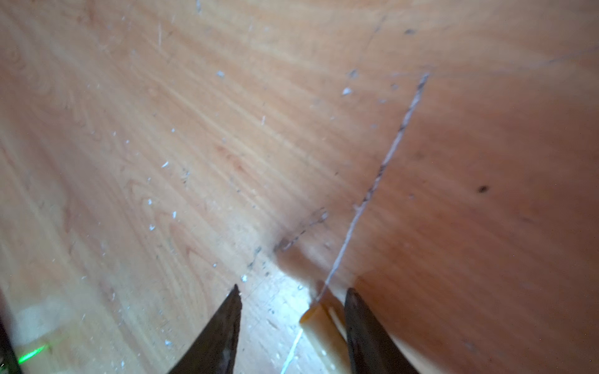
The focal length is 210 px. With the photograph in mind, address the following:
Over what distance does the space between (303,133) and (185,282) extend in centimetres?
12.4

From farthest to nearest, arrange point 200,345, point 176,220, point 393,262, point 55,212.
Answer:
1. point 55,212
2. point 176,220
3. point 393,262
4. point 200,345

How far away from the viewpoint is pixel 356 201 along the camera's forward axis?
93 millimetres

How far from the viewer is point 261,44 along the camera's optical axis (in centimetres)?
10.9

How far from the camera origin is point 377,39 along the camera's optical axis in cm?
8.6

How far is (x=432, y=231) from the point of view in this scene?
3.21 inches

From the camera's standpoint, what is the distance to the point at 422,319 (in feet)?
0.278

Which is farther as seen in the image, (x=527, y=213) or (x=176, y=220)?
(x=176, y=220)

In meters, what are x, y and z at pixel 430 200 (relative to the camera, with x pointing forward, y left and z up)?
(0.081, -0.054, -0.007)

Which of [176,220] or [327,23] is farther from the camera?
[176,220]

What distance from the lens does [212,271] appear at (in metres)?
0.132

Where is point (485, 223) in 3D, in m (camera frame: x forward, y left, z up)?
(0.075, -0.069, -0.014)

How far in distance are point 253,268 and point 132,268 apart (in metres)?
0.120

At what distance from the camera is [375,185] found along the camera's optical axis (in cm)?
8.9

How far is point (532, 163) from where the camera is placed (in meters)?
0.069

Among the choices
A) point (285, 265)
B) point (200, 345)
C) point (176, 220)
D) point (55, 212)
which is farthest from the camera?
point (55, 212)

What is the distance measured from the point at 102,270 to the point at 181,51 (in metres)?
0.193

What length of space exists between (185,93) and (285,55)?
7.1cm

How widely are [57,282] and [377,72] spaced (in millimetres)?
363

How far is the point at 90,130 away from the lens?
186 mm

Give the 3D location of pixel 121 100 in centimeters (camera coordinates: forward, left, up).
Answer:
(16.3, 13.3, 5.9)

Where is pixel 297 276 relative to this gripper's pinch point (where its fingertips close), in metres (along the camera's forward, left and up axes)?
(0.013, -0.003, 0.004)

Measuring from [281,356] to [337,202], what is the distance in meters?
0.087

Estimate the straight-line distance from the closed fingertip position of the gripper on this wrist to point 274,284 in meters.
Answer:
0.021

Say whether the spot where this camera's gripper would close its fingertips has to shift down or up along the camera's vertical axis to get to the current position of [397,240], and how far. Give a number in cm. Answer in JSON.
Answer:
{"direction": "up", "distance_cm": 2.8}

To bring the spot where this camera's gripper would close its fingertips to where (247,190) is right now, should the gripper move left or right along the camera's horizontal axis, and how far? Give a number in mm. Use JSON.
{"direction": "left", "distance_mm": 24}
